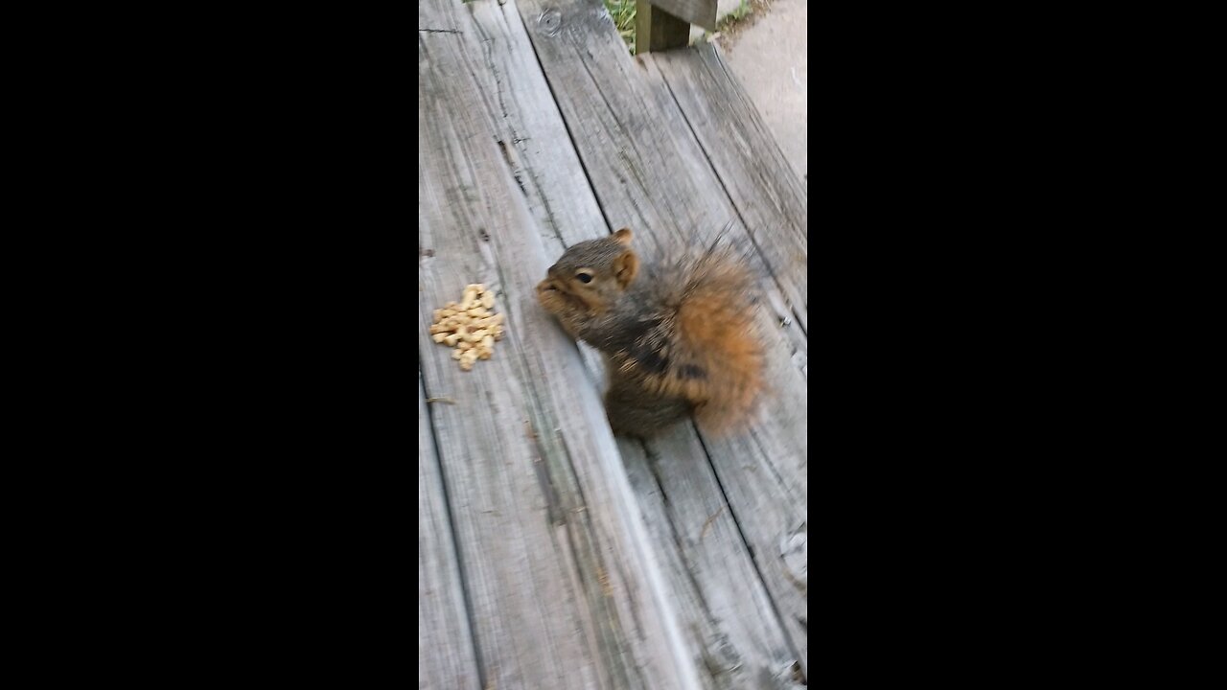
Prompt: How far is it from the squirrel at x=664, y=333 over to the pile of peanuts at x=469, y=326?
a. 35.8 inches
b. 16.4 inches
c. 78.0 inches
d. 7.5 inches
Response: d

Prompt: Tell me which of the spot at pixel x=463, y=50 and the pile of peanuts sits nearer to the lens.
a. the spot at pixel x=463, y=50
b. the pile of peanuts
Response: b

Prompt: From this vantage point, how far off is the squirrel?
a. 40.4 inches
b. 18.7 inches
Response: a

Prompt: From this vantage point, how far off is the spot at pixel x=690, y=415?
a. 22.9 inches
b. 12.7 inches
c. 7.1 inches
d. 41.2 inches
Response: d

